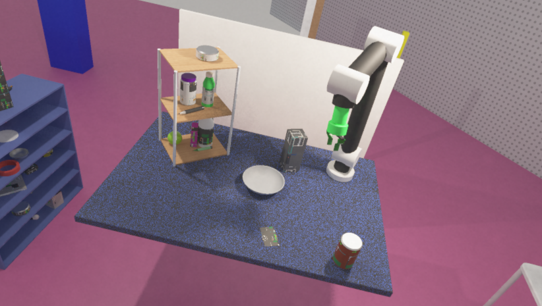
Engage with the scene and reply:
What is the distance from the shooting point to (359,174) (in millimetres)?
1666

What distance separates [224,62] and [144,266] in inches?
50.41

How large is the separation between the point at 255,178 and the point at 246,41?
721 mm

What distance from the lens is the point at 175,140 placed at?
141.1 cm

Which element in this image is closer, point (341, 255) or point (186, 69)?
point (341, 255)

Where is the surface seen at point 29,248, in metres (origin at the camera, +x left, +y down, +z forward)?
(1.327, 0.525, 1.964)

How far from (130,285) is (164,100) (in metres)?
1.06

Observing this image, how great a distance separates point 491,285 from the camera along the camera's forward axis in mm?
2311

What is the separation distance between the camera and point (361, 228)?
1.39 m

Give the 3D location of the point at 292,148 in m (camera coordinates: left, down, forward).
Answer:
(-0.091, -0.020, 1.505)

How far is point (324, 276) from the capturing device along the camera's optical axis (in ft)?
3.89

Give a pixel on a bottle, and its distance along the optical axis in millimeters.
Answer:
[208, 90], 1446 millimeters

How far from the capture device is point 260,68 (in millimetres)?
1849

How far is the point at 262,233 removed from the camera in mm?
1281

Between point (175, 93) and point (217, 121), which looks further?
point (217, 121)

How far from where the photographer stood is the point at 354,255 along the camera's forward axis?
117.0 centimetres

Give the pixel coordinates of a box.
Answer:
(293, 150)

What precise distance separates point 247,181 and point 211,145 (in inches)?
11.13

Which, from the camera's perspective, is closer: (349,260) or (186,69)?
(349,260)
